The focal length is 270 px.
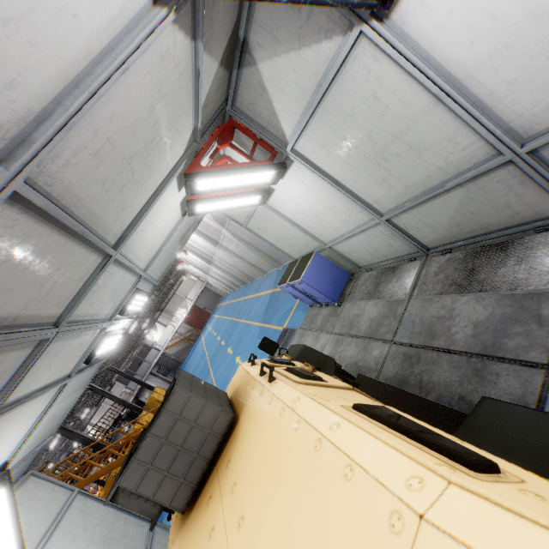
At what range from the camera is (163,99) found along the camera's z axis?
96.3 inches

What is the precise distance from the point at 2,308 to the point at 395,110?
3.95 metres

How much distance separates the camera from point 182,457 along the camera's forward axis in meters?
1.97

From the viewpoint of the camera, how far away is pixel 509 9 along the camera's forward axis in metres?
1.88

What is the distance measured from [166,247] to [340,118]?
14.0 ft

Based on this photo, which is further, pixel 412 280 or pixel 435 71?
pixel 412 280

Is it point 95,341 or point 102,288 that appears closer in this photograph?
point 102,288

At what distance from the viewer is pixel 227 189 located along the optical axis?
15.3 feet

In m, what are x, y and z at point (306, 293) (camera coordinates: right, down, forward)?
(0.82, 0.49, 7.00)

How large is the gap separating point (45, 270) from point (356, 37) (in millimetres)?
3358

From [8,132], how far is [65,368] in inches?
164

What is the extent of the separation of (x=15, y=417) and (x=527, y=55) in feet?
21.2

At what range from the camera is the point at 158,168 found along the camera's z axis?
319 centimetres

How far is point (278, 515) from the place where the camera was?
3.73 ft

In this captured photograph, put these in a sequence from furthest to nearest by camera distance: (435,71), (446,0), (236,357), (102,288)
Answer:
(236,357), (102,288), (435,71), (446,0)

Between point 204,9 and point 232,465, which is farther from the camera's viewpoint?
point 204,9

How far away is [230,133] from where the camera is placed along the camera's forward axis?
14.6 ft

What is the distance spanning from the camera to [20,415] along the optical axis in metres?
3.69

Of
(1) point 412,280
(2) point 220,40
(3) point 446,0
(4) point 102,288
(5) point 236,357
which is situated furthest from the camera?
(5) point 236,357

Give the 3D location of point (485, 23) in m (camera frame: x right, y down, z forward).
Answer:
(1.54, -1.83, 2.00)

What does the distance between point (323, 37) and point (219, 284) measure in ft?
123

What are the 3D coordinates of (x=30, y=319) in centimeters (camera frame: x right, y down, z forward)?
(-225, 41, 253)

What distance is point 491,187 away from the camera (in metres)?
3.10
